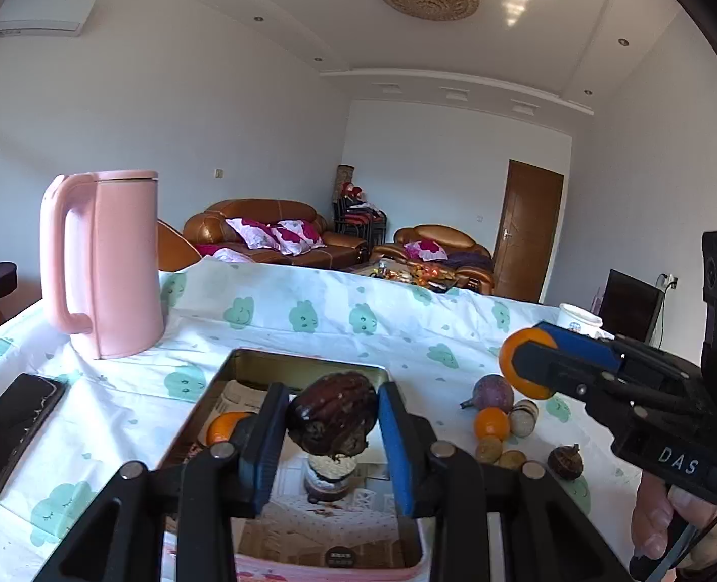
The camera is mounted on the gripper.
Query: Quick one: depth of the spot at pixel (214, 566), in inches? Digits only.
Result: 1.4
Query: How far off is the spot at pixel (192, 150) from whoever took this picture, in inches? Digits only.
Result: 89.5
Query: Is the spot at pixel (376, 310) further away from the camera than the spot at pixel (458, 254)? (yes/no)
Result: no
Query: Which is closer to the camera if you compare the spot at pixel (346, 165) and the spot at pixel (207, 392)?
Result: spot at pixel (207, 392)
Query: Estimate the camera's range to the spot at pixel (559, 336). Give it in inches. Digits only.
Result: 5.8
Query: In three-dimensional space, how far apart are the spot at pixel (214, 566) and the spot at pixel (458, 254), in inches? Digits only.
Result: 156.0
